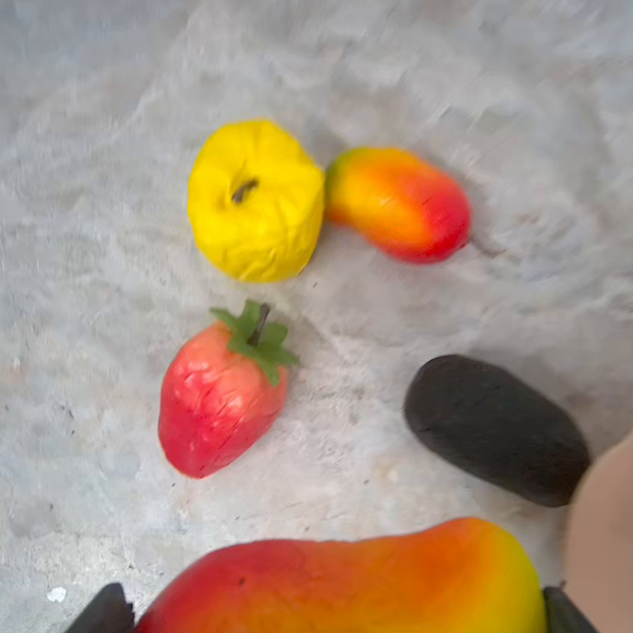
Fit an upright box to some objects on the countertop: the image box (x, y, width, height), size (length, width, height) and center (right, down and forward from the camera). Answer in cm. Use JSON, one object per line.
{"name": "black oval object", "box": [404, 354, 185, 153], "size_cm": [8.4, 4.3, 4.4], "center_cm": [8.3, 5.1, 22.3]}
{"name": "red strawberry", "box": [158, 299, 140, 179], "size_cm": [8.1, 5.0, 4.5], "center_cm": [-4.0, 3.6, 23.8]}

